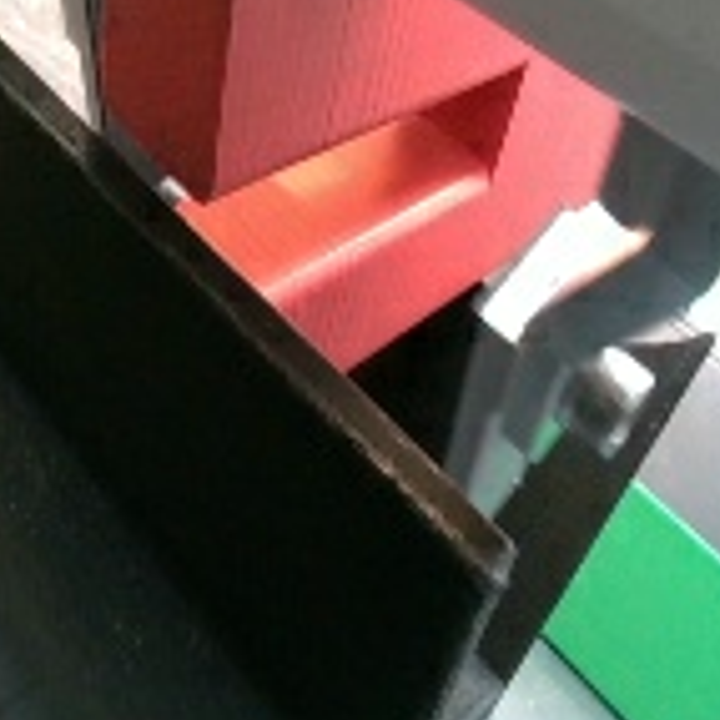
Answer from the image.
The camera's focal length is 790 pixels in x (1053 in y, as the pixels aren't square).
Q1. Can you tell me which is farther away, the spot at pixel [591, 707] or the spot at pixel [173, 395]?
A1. the spot at pixel [591, 707]

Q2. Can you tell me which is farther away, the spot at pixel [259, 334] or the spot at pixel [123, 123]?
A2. the spot at pixel [123, 123]

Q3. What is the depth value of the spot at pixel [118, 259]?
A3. approx. 100 mm

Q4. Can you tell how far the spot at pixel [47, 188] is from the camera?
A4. approx. 106 mm

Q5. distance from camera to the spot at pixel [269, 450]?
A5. approx. 91 mm

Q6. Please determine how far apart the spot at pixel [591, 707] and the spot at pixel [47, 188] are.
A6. approx. 210 mm

